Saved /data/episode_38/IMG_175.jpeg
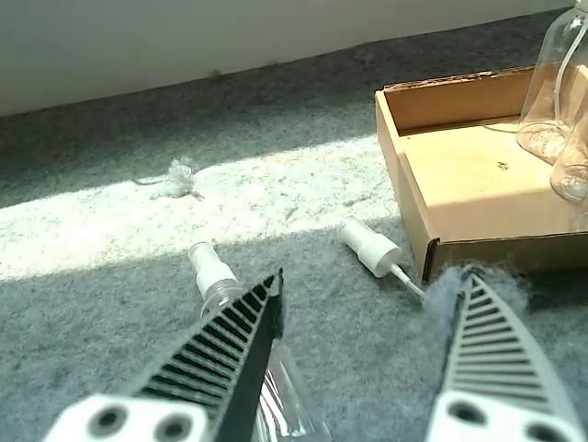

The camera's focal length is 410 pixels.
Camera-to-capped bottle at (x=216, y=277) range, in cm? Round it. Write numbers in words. twenty-four centimetres
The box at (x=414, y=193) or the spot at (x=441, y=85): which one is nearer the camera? the box at (x=414, y=193)
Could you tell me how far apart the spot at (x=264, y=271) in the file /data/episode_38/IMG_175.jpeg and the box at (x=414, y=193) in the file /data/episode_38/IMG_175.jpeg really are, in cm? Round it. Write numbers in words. eleven centimetres
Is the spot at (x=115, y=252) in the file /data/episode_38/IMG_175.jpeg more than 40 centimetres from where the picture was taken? nope
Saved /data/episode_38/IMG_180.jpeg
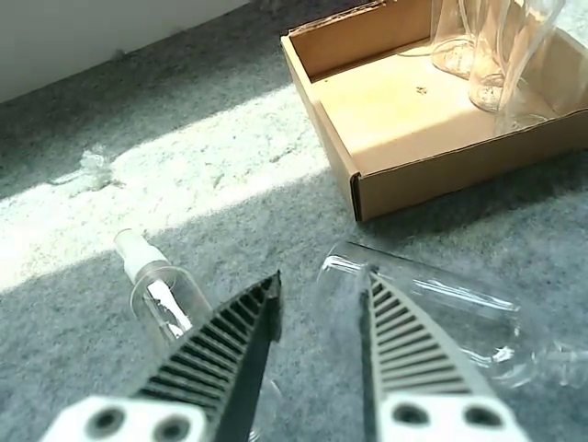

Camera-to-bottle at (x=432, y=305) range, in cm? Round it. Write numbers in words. twenty-one centimetres
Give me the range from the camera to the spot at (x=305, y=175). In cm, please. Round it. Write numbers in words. twenty-eight centimetres
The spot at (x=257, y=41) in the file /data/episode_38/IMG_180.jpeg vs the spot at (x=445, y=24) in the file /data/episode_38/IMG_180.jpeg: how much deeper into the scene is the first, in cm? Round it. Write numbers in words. ten centimetres
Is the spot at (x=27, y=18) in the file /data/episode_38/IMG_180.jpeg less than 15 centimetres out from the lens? nope
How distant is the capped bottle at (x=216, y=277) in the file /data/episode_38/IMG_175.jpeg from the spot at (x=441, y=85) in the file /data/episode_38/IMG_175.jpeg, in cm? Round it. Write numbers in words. twenty-two centimetres
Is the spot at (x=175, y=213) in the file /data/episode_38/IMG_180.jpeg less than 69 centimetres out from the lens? yep
